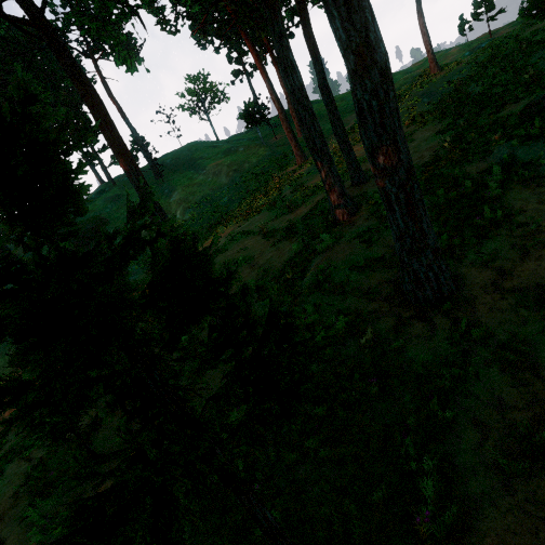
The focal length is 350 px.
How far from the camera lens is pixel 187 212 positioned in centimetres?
3761

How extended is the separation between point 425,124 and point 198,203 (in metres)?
24.2

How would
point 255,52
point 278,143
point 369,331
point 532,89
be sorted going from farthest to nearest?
point 278,143, point 255,52, point 532,89, point 369,331

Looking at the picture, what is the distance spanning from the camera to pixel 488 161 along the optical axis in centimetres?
1239

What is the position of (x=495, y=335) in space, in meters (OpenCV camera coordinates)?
(3.84, 1.07, 5.90)

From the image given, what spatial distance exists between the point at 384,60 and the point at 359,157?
17929mm

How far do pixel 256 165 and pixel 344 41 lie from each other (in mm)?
33148

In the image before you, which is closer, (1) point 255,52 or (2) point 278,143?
(1) point 255,52

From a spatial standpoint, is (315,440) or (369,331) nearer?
(315,440)

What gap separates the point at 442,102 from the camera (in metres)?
22.9

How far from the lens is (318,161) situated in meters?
13.0

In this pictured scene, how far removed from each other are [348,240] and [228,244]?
11.1m

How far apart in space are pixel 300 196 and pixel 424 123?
953cm

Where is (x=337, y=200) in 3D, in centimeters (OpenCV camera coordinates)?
(260, -288, 1348)

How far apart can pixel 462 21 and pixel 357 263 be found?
170 ft

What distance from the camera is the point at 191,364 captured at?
1092 centimetres

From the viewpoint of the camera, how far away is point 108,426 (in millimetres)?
11054

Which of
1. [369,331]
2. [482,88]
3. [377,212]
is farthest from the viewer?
[482,88]

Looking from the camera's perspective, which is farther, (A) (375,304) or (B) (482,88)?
(B) (482,88)

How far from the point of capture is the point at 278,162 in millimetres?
35610

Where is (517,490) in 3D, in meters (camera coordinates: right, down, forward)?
(2.94, 2.60, 4.25)

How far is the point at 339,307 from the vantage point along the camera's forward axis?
320 inches

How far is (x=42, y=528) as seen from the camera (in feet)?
27.6
